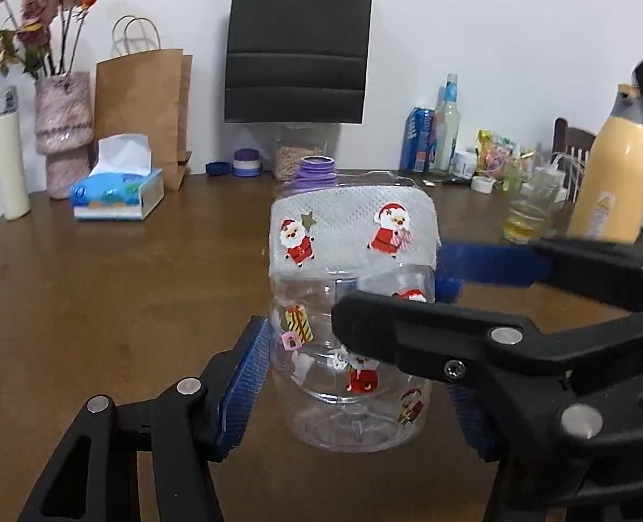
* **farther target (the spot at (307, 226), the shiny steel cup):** not found
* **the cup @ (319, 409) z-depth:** 11 cm
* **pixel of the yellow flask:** (615, 174)
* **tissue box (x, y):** (118, 192)
